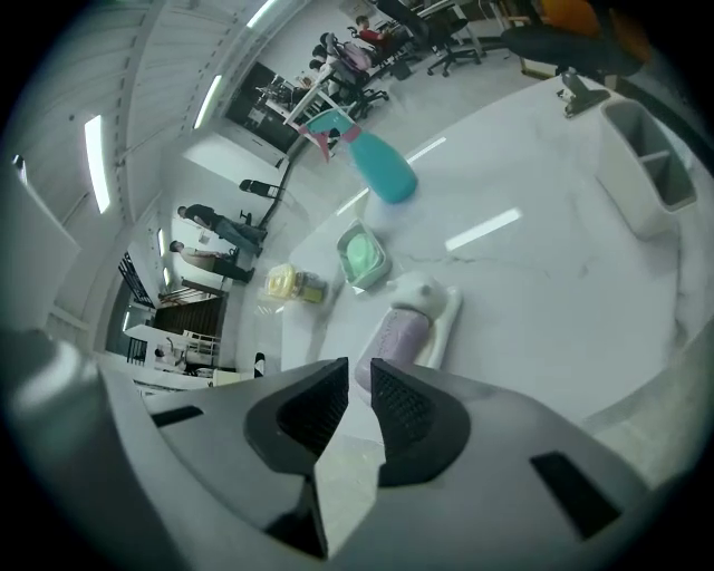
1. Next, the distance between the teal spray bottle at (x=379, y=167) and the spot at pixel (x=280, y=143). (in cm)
602.7 cm
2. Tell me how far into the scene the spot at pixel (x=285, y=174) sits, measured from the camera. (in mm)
4034 mm
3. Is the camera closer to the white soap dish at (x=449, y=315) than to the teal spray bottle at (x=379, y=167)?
yes
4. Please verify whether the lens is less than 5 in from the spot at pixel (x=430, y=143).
no
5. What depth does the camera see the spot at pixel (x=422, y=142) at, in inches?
36.3 in
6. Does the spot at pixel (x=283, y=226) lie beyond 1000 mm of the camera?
yes
